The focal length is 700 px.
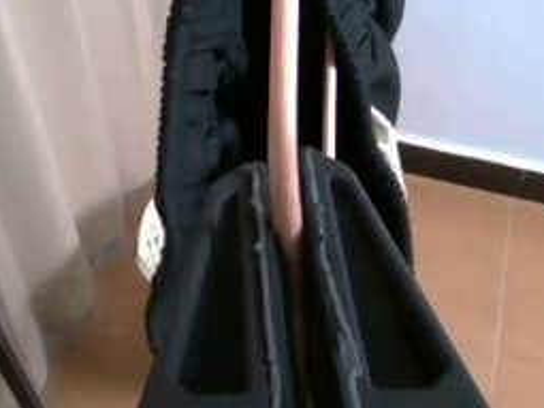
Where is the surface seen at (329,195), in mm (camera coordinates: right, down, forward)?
(9, -1, 118)

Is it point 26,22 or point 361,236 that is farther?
point 26,22

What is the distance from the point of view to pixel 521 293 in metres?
1.50

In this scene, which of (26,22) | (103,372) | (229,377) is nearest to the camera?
(229,377)

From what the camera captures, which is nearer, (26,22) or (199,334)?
(199,334)

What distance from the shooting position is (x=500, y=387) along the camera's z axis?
1.35 metres

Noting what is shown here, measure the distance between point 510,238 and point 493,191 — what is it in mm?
141

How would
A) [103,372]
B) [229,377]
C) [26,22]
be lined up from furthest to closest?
[103,372] → [26,22] → [229,377]

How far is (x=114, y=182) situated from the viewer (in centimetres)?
140.8

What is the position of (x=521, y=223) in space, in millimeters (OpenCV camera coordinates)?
(565, 44, 1629)

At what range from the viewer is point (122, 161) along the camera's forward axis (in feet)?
4.67

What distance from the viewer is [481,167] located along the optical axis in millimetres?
1645

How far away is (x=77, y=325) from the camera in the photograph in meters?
1.39

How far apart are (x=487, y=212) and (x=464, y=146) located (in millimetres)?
169

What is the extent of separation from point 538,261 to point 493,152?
25.8 cm

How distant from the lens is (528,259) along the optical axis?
1562 mm

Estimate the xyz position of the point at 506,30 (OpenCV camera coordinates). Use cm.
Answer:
(44.3, -32.9, 136.2)

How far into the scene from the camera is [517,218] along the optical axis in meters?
1.64

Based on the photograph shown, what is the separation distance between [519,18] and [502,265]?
52.8 centimetres

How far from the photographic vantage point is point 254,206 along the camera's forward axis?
0.12 m

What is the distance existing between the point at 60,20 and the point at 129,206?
600mm

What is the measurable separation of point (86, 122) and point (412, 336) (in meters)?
1.16

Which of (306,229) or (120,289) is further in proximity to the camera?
(120,289)
